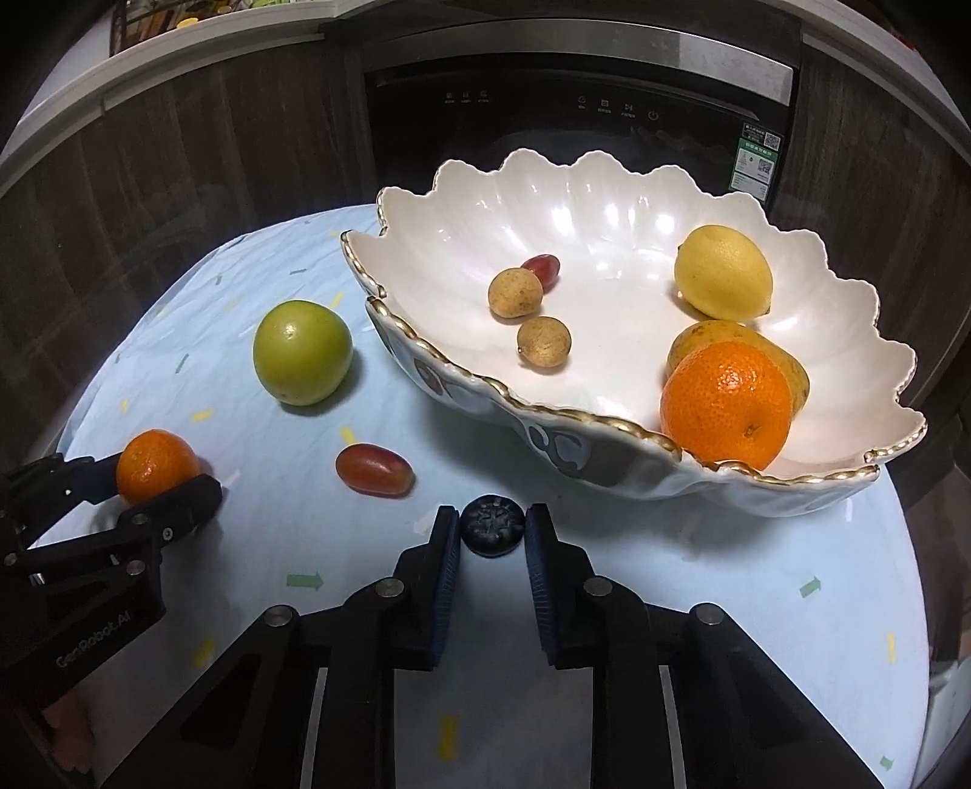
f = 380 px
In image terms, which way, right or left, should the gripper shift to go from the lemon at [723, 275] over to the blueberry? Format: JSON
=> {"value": "left"}
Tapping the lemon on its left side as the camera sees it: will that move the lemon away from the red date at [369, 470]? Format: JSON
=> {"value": "yes"}
